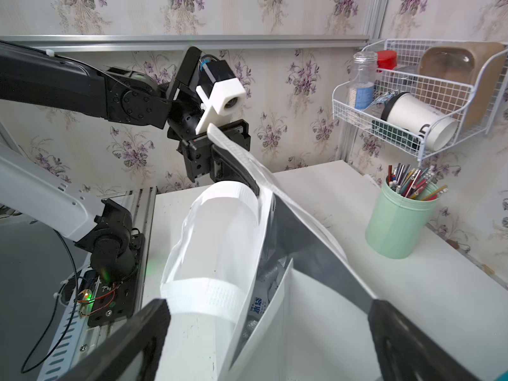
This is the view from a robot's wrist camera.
sideways offset of the green pencil cup seen at [399, 217] from fingertips ... Right 273 mm
remaining fingertip advance to the green pencil cup seen at [399, 217] ... 309 mm
